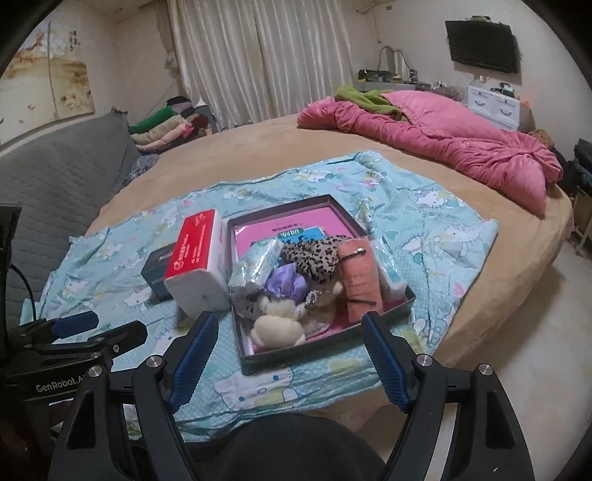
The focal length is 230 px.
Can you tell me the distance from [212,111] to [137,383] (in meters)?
3.007

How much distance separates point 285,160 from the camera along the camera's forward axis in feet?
2.573

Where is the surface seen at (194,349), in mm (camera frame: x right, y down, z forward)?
(-43, 43, 89)

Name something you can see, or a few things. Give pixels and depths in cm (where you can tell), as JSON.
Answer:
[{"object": "grey headboard", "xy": [56, 174]}, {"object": "pink quilt", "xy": [444, 144], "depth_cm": 56.0}, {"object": "cream plush toy", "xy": [278, 328], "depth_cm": 23.7}, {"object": "Hello Kitty cloth", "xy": [426, 229], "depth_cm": 37.3}, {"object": "red tissue pack", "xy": [200, 255], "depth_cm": 30.1}, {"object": "shallow dark box", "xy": [296, 357], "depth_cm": 25.2}]

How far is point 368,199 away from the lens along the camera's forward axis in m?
0.465

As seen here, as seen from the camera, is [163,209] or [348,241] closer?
[348,241]

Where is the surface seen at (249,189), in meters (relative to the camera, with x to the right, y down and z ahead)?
(-0.120, -0.179, 0.618)

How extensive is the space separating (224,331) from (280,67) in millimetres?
3073

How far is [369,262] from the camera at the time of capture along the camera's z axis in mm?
248

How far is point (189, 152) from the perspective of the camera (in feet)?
4.131

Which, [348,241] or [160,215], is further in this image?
[160,215]

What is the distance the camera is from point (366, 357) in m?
0.241

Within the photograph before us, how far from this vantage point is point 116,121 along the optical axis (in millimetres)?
1191

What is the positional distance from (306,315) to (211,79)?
9.665 feet

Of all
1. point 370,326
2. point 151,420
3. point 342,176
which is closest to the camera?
point 151,420

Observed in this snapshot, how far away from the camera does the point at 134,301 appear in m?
0.372

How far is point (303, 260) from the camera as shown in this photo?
278 mm

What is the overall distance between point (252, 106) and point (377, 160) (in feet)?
8.192
